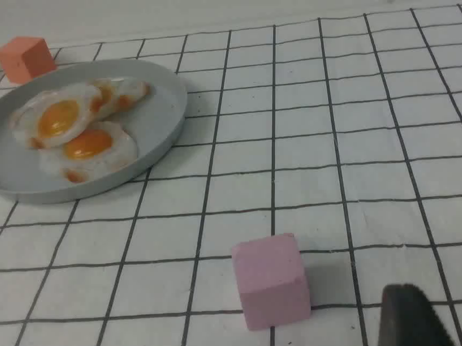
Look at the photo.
What width must the gripper clear to close on the pink block at (267, 260)? roughly 34 mm
